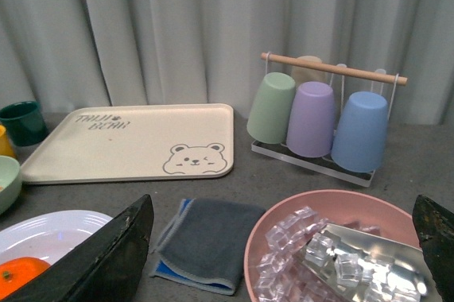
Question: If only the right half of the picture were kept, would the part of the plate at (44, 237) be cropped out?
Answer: yes

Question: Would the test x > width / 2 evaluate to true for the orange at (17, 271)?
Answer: no

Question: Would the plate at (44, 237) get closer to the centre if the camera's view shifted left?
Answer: yes

